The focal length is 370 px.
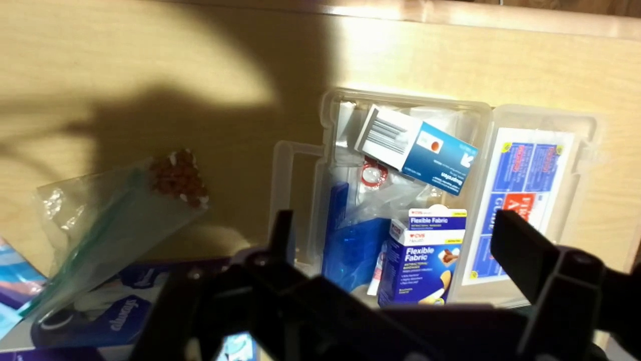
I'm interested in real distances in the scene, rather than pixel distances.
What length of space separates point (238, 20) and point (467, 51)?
0.811 feet

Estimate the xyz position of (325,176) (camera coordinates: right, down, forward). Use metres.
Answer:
(0.002, -0.005, 0.367)

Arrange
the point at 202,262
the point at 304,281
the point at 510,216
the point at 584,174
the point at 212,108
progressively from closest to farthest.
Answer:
the point at 304,281, the point at 510,216, the point at 212,108, the point at 202,262, the point at 584,174

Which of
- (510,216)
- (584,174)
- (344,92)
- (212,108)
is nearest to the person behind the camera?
(510,216)

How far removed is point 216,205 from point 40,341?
189 mm

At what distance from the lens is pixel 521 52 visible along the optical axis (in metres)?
0.414

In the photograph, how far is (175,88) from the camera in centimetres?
37.4

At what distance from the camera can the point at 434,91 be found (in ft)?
1.351

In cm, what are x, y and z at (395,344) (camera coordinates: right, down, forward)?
(1.4, 3.2, 7.3)

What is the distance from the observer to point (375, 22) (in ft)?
1.254

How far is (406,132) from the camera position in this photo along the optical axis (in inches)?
13.68

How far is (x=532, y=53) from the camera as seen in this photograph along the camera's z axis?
416 mm

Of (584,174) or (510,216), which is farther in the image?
(584,174)

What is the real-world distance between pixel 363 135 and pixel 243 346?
0.217 m

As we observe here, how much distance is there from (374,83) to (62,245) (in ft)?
1.265

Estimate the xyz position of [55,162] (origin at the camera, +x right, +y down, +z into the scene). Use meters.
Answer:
(-0.275, -0.019, 0.379)

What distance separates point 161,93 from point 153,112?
0.85 inches

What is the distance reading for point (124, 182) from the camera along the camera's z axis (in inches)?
15.48

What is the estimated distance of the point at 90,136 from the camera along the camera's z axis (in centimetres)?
37.6

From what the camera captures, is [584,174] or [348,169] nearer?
[348,169]

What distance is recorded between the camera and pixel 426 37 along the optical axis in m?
0.394

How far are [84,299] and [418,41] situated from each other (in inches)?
16.61

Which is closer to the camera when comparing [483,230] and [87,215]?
[87,215]
